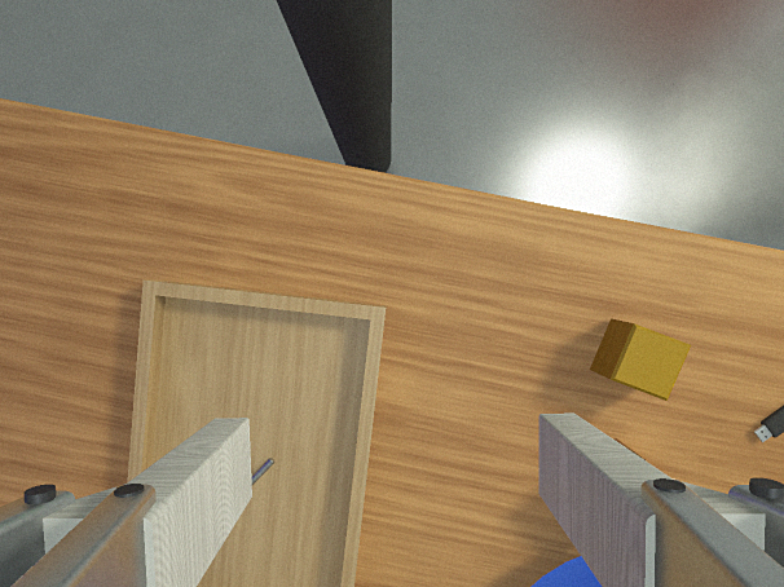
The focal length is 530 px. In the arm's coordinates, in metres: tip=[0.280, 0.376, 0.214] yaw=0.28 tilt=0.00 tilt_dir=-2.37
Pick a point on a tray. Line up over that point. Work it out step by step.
Tray: pixel (295, 423)
Where the gripper would land: (392, 355)
Offset right in the image ≈ -0.058 m
Offset up in the image ≈ -0.039 m
Image right, in the arm's axes = (cos(yaw), sin(yaw)) = (cos(0.28), sin(0.28)) = (0.961, 0.276)
Image up, in the arm's axes = (-sin(yaw), cos(yaw)) = (-0.276, 0.961)
Move = offset right × image right + offset up × image up = -0.058 × (0.961, 0.276) + (-0.039) × (-0.276, 0.961) = (-0.045, -0.053) m
Goal = tip + move = (0.280, 0.376) + (-0.045, -0.053) = (0.235, 0.323) m
Length of the move = √((-0.045)² + (-0.053)²) = 0.070 m
Lined up already (within 0.02 m)? 0.070 ≥ 0.02, so no
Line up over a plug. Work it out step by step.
Plug: pixel (771, 426)
Where the gripper would land: (392, 355)
Offset right in the image ≈ 0.214 m
Offset up in the image ≈ -0.044 m
Image right, in the arm's axes = (cos(yaw), sin(yaw)) = (cos(0.28), sin(0.28)) = (0.961, 0.276)
Image up, in the arm's axes = (-sin(yaw), cos(yaw)) = (-0.276, 0.961)
Move = offset right × image right + offset up × image up = 0.214 × (0.961, 0.276) + (-0.044) × (-0.276, 0.961) = (0.218, 0.017) m
Goal = tip + move = (0.280, 0.376) + (0.218, 0.017) = (0.498, 0.393) m
Length of the move = √(0.218² + 0.017²) = 0.219 m
Lined up already (within 0.02 m)? 0.219 ≥ 0.02, so no
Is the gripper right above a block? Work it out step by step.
Block: pixel (639, 358)
Where the gripper would land: (392, 355)
Offset right in the image ≈ 0.128 m
Offset up in the image ≈ 0.001 m
Image right, in the arm's axes = (cos(yaw), sin(yaw)) = (cos(0.28), sin(0.28)) = (0.961, 0.276)
Image up, in the arm's axes = (-sin(yaw), cos(yaw)) = (-0.276, 0.961)
Move = offset right × image right + offset up × image up = 0.128 × (0.961, 0.276) + 0.001 × (-0.276, 0.961) = (0.123, 0.036) m
Goal = tip + move = (0.280, 0.376) + (0.123, 0.036) = (0.403, 0.412) m
Length of the move = √(0.123² + 0.036²) = 0.128 m
Lined up (within 0.02 m)? 0.128 ≥ 0.02, so no
